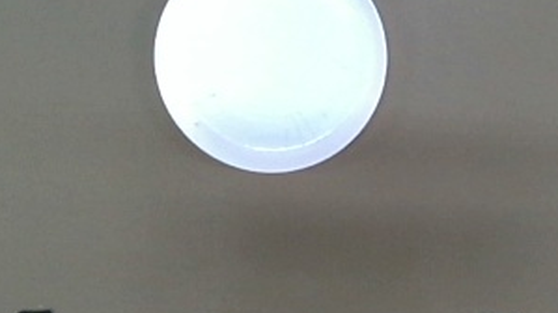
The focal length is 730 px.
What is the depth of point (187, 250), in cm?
61.3
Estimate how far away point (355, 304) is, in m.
0.614
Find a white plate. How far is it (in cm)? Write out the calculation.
Location: (271, 56)
Edge pixels: (153, 56), (387, 56)
Size in the image = 387 − 153 = 234 px
Real size ≈ 18.7 cm
Depth = focal length × real size ÷ size in the image = 730 × 18.7 ÷ 234 = 58.3 cm
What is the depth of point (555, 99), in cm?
58.8
